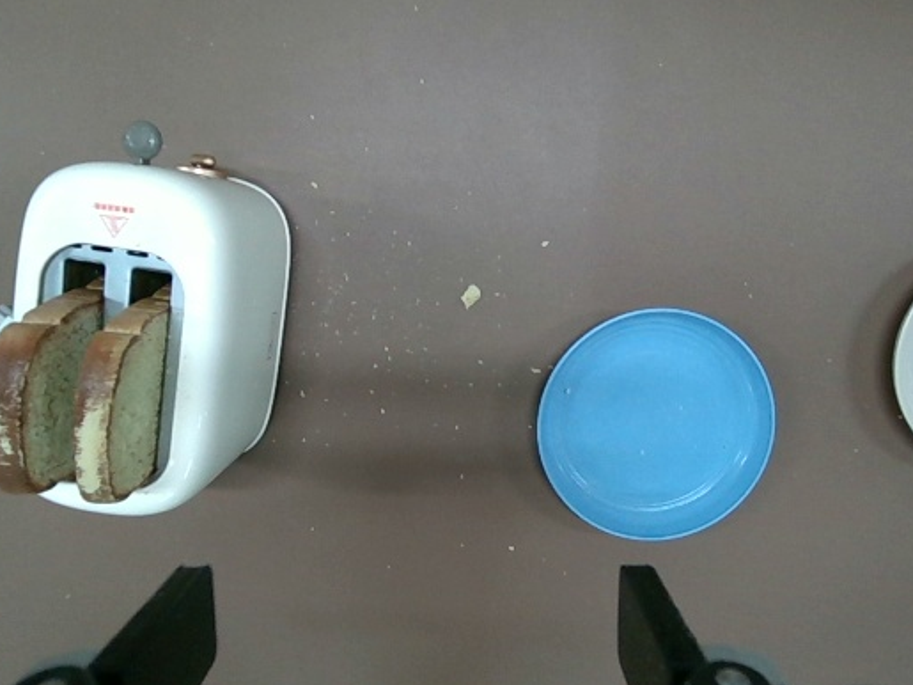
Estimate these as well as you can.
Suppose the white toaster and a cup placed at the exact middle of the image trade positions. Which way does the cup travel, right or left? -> left
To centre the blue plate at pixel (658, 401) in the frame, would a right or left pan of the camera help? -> right
